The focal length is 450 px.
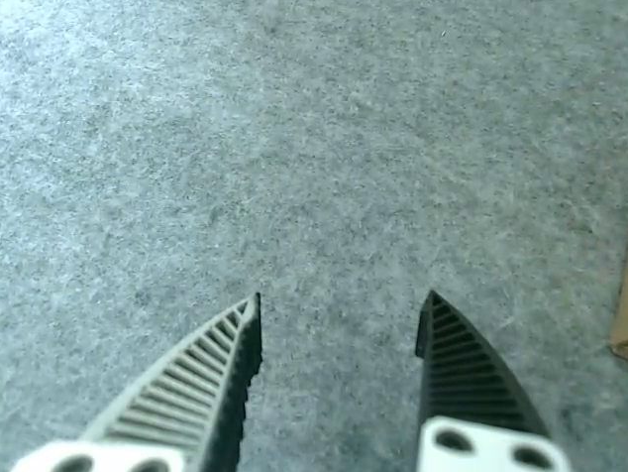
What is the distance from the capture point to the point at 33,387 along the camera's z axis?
0.155 meters

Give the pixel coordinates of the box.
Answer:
[624,330]

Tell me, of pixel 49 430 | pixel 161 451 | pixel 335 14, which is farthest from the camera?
pixel 335 14

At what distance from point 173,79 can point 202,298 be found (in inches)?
3.77

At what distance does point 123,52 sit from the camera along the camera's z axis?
193 mm

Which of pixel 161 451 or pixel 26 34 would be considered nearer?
pixel 161 451

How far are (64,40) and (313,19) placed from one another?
0.108 metres

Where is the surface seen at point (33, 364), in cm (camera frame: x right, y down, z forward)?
(-9.9, 4.5, 15.7)

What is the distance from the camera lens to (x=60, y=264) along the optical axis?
0.168 metres

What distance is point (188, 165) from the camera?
0.599 ft

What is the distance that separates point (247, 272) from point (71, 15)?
0.446ft

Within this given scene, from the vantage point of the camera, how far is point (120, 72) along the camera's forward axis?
19.0 cm

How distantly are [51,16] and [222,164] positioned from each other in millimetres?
100

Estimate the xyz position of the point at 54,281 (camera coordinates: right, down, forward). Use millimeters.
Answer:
(-96, 17, 166)

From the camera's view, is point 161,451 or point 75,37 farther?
point 75,37

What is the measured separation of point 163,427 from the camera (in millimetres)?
84

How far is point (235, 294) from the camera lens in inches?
6.74

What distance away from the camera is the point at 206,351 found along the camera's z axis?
0.105 m
